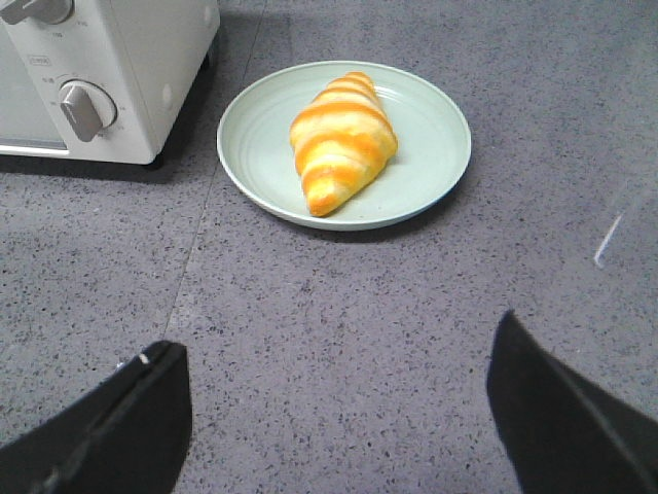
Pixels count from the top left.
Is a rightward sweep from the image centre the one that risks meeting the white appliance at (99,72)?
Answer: no
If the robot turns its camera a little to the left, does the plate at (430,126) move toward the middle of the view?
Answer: no
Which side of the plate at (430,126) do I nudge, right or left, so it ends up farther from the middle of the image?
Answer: left
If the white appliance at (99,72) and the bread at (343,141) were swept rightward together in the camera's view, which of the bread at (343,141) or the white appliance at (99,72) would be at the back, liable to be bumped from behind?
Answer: the white appliance
